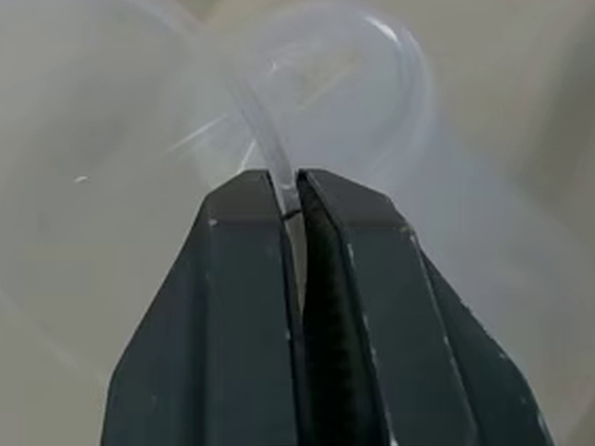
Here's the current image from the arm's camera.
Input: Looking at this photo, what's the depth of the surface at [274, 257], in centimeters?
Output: 7.2
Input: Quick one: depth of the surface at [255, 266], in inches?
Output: 2.8
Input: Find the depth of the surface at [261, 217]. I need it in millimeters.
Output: 78
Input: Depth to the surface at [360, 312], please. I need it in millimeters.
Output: 68
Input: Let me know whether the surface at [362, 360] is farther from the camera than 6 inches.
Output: No.
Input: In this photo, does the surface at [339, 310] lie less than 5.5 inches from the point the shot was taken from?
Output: Yes.
